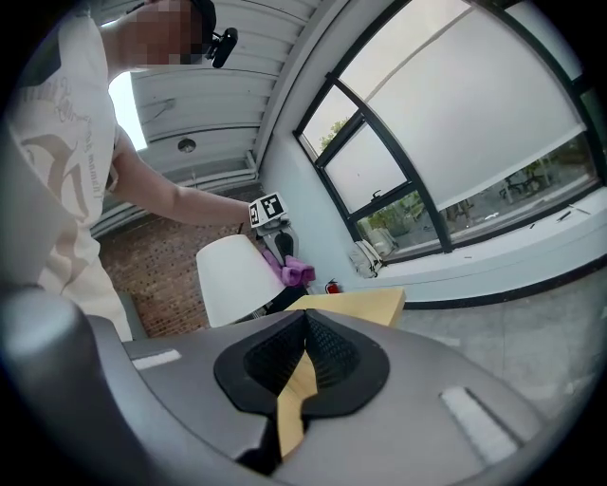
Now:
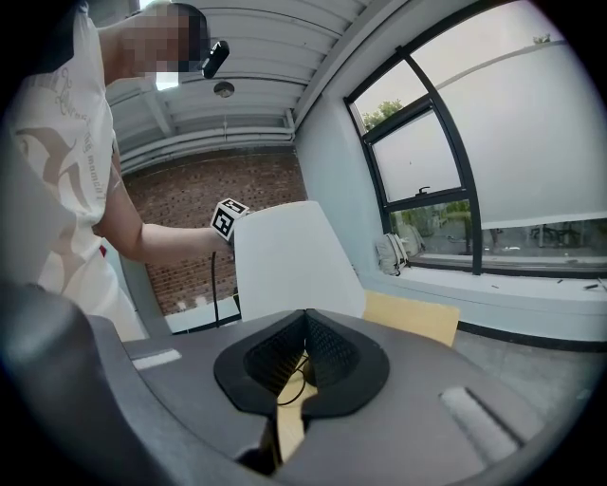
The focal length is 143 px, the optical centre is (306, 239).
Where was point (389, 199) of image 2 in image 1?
[350, 211]
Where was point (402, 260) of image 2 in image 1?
[376, 261]
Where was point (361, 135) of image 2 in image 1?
[313, 161]
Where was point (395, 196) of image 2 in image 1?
[354, 206]
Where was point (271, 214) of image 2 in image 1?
[211, 247]
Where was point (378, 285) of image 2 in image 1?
[363, 290]
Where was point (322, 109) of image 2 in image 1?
[276, 146]
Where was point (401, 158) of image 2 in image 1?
[350, 172]
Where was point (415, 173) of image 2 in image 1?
[365, 182]
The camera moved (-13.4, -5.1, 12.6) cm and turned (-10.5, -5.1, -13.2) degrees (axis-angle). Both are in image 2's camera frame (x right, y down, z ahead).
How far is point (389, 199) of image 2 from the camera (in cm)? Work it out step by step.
Same point in image 1: (350, 211)
Lens distortion: too large to triangulate
Depth by eye ~ 144.0 cm
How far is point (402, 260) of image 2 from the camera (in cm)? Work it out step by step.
Same point in image 1: (376, 261)
Lens distortion: too large to triangulate
Depth by eye ~ 126.4 cm
